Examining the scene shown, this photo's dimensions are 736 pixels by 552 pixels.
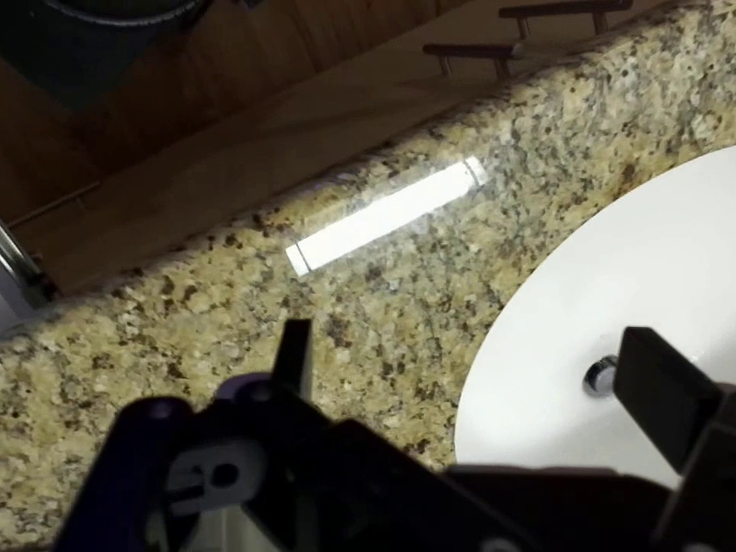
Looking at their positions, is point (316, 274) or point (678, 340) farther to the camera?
point (678, 340)

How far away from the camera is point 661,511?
8.7 cm

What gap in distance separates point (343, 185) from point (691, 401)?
0.24 meters

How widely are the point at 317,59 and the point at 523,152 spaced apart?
34.29 inches

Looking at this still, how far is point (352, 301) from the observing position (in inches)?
14.18

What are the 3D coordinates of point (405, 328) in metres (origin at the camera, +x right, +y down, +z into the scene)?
(0.025, 0.036, 0.380)

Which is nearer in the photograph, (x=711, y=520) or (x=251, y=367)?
(x=711, y=520)

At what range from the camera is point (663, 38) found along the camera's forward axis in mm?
347

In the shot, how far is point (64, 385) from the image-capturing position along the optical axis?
32.7 cm

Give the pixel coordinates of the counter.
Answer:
(243, 284)

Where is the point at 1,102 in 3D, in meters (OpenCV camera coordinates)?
(-0.646, -0.307, 0.993)

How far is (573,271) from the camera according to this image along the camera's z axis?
396 millimetres

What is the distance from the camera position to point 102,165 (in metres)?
1.08

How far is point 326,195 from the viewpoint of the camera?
33.3cm

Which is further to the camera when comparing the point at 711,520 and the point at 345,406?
the point at 345,406

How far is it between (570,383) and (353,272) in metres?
0.21

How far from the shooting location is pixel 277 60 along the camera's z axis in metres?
1.10
